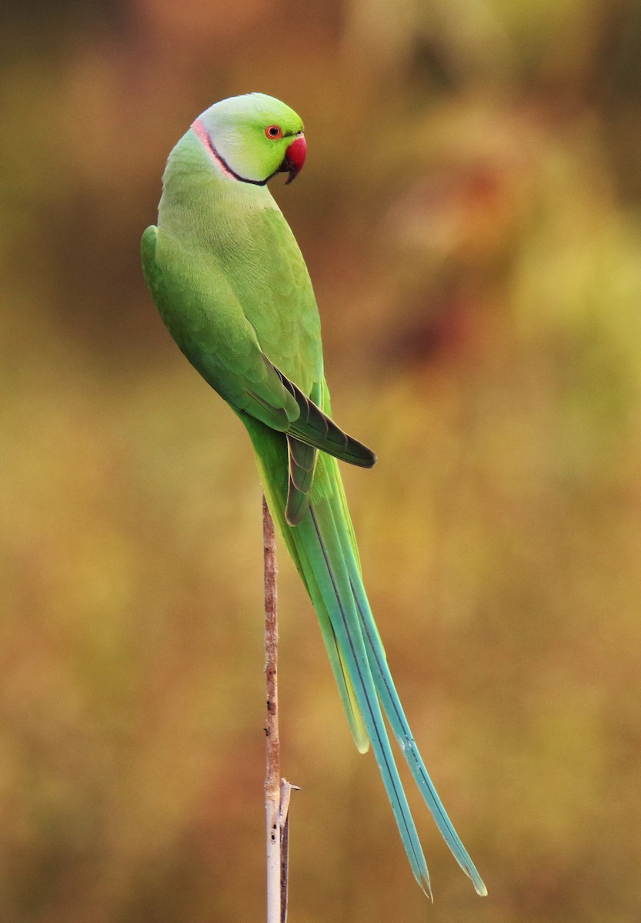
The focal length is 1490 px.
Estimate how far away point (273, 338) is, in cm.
63.3
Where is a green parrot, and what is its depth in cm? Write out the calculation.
Pixel: (280, 398)
Edge pixels: (197, 121), (429, 891)
Apparent size = sqrt((429 - 197)**2 + (891 - 121)**2) = 804 px
Actual size ~ 34.0 cm
Depth = focal length * actual size / apparent size = 1490 * 34.0 / 804 = 63.0 cm
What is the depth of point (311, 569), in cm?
60.8
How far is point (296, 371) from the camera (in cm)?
63.7
